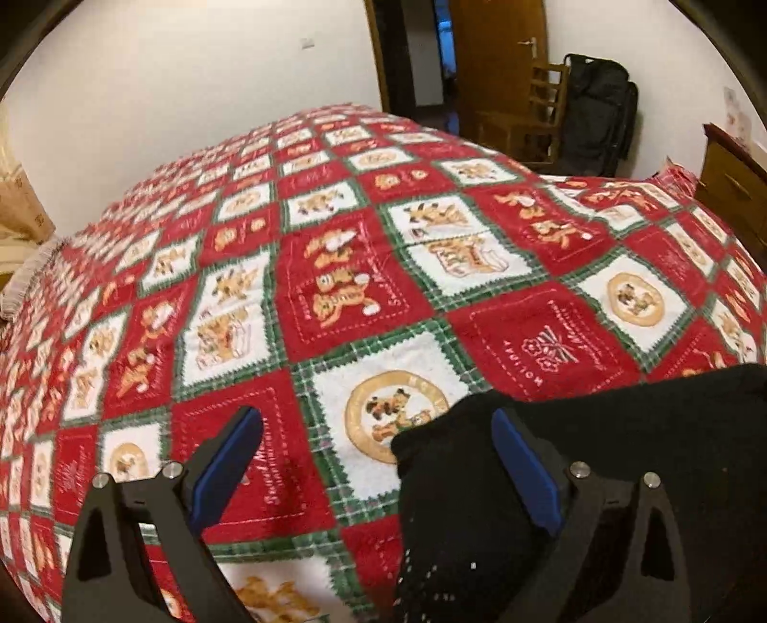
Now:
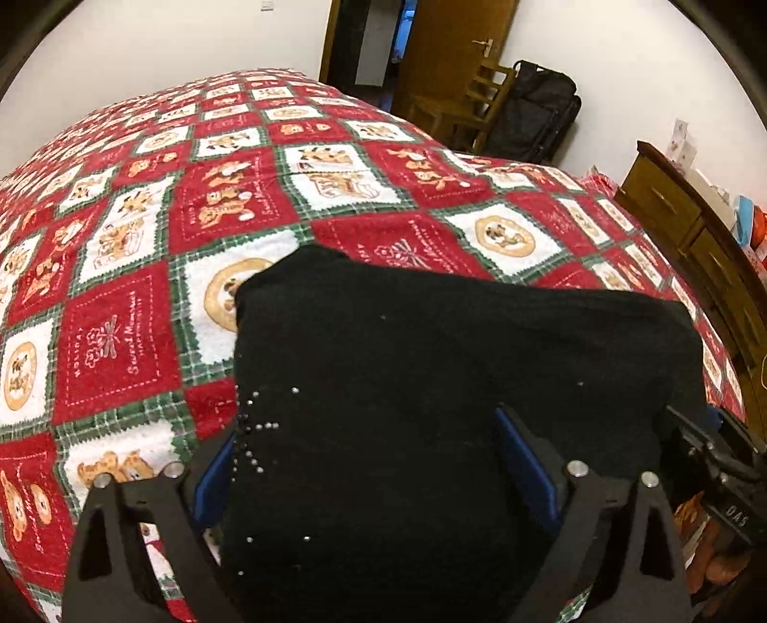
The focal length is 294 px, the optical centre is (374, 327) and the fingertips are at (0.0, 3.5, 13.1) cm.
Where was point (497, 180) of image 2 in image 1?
[612, 222]
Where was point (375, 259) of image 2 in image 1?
[525, 360]
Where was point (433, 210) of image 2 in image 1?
[564, 276]
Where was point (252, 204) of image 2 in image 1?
[373, 291]
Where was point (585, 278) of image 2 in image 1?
[707, 336]
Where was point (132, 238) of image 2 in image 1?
[238, 334]
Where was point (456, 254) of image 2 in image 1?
[597, 335]
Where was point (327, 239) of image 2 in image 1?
[470, 339]
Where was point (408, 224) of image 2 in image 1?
[548, 305]
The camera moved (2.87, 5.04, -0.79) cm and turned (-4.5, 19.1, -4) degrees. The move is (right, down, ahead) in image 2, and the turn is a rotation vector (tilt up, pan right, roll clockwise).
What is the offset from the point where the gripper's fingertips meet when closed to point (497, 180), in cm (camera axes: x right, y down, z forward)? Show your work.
Match in image 1: (612, 222)
Lens distortion: too large to triangulate
Estimated depth ≈ 26.6 cm
Right of the camera ≈ 13.1 cm
Down from the camera ≈ -15.6 cm
Offset = (right, down, depth) − fingertips = (13.1, -15.6, 26.6) − (0.0, 3.5, 13.1) = (13.1, -19.1, 13.5) cm
Between the fingers? no
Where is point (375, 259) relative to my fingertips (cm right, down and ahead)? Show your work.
Match in image 1: (525, 360)
Lens distortion: noticeable, but triangulation still works here
With the camera's turn undone = (525, 360) rotated by (4.5, -19.1, 4) degrees = (414, 341)
Parallax in y = 341 − 259 = 82 px
Pixels from centre = 341 − 327 = 14 px
Depth = (focal length × move down − pixels from centre × move ahead) / parallax = (294 × 5.04 − 14 × (-0.79)) / 82 = (1481.76 − (-11.06)) / 82 = 1492.82 / 82 = 18.2 cm
Right of the camera = (x − centre x) × depth / focal length = (375 − 374) × 18.2 / 294 = 0.1 cm
Down from the camera = (y − centre y) × depth / focal length = (259 − 327) × 18.2 / 294 = -4.2 cm
Offset = (right, down, depth) − fingertips = (0.1, -4.2, 18.2) − (0.0, 3.5, 13.1) = (0.1, -7.7, 5.1) cm
Between the fingers? no
